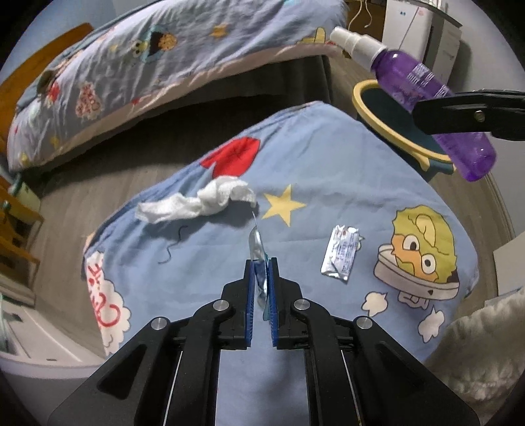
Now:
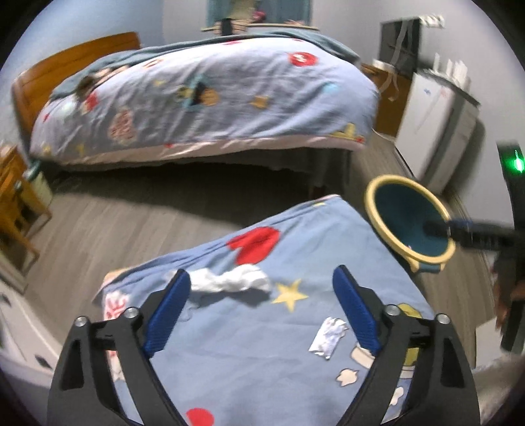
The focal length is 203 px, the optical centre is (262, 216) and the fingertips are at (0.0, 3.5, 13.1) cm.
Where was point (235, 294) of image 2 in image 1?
[216, 216]
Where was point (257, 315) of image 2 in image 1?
[247, 236]
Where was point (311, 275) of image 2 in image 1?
[306, 179]
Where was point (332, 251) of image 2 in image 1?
[325, 151]
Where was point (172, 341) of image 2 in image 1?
[150, 290]
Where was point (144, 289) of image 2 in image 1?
[117, 238]
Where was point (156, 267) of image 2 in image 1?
[128, 211]
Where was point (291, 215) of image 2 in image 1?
[270, 123]
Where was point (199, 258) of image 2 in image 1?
[172, 187]
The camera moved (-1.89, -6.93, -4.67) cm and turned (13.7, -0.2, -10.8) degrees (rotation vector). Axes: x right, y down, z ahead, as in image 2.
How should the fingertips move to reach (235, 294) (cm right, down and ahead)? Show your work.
Same point in image 1: (216, 216)
Lens distortion: too large to triangulate
Depth by eye ≈ 28.6 cm
Right of the camera ≈ -4.0 cm
Down from the camera ≈ 11.6 cm
Offset = (right, down, depth) − fingertips = (-4.0, 11.6, 28.6) − (0.0, 3.5, 13.1) = (-4.0, 8.1, 15.5) cm
Between the fingers? no
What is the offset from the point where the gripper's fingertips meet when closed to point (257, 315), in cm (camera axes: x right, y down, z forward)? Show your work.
Same point in image 1: (247, 236)
Lens distortion: too large to triangulate
Depth by eye ≈ 26.7 cm
Right of the camera ≈ -0.8 cm
Down from the camera ≈ 14.3 cm
Offset = (right, down, depth) − fingertips = (-0.8, 14.3, 26.7) − (0.0, 3.5, 13.1) = (-0.8, 10.8, 13.6) cm
Between the fingers? no
